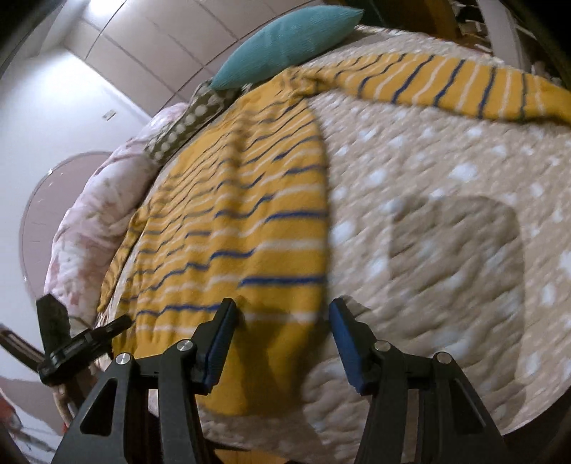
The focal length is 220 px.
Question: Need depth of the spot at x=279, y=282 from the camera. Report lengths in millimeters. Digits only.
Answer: 129

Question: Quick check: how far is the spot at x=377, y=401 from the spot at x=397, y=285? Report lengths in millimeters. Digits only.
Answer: 67

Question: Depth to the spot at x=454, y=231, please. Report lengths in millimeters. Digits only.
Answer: 94

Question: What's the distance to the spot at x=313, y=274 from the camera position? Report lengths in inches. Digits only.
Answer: 4.8

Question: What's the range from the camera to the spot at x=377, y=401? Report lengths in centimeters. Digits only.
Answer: 4.8

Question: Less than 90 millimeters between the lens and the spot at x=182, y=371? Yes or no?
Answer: yes

